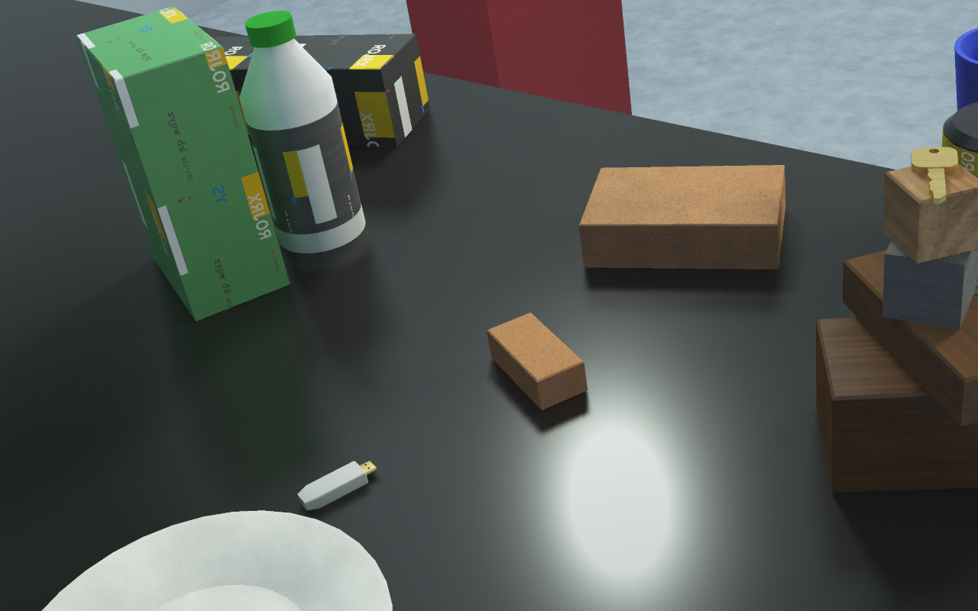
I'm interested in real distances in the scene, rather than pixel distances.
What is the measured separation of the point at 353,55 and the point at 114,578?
0.50 metres

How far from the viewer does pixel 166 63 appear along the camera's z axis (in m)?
0.69

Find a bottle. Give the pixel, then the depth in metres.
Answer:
(299, 140), 0.775 metres

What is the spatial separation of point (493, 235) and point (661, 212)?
12.5 centimetres

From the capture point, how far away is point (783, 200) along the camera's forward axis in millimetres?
755

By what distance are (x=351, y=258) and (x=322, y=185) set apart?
5.2cm

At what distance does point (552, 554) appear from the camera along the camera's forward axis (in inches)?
21.61

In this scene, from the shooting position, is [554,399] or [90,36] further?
[90,36]

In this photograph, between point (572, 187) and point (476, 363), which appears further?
point (572, 187)

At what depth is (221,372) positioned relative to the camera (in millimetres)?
714

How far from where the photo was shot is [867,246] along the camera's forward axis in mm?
724

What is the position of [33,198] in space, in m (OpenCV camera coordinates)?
(-0.366, -0.086, 0.966)

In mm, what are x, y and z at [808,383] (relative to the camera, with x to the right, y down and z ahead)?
(166, 40, 624)

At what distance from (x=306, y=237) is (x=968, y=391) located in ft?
1.52

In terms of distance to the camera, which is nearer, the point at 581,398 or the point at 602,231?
the point at 581,398

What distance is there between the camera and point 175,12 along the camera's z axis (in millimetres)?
767

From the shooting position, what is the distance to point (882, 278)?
550mm

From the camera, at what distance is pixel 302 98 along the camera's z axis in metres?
0.76
